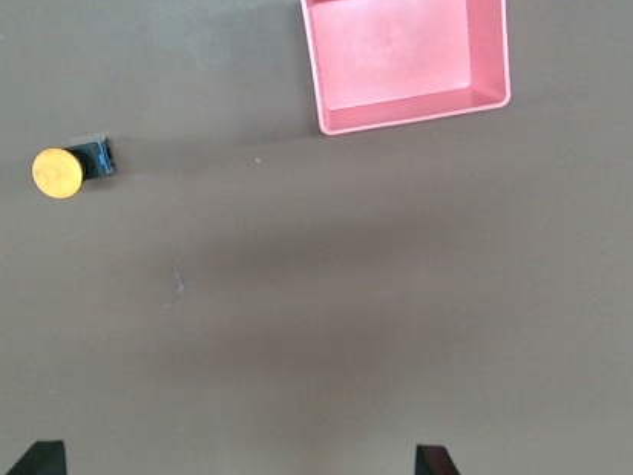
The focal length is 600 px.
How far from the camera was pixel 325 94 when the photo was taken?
51.0cm

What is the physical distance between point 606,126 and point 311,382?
363 mm

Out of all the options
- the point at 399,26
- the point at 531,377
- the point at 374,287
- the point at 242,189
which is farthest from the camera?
the point at 531,377

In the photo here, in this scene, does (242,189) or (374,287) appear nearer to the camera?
(242,189)

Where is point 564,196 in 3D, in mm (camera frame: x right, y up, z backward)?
(226, 37, -553)

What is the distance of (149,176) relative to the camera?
0.526 m

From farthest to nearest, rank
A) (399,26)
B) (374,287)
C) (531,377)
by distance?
(531,377)
(374,287)
(399,26)

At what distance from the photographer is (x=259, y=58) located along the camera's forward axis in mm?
499

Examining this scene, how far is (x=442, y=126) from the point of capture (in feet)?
1.726

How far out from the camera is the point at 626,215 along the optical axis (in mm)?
561

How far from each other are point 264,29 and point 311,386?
0.346 m

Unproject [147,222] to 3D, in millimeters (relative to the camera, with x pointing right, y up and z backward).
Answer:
(-155, 13, -539)

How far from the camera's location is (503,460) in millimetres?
645

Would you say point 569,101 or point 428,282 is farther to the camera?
point 428,282

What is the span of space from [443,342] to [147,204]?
0.316 m

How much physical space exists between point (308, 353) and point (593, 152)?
323 millimetres

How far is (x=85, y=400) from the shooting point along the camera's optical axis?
1.960 feet

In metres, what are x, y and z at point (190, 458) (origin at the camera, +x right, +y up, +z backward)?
(-0.135, -0.238, -0.626)

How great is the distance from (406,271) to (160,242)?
23.4 centimetres

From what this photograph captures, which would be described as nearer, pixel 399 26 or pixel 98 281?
pixel 399 26

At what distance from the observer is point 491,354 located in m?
0.602

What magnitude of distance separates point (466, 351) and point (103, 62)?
435 millimetres

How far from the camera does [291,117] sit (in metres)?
0.516
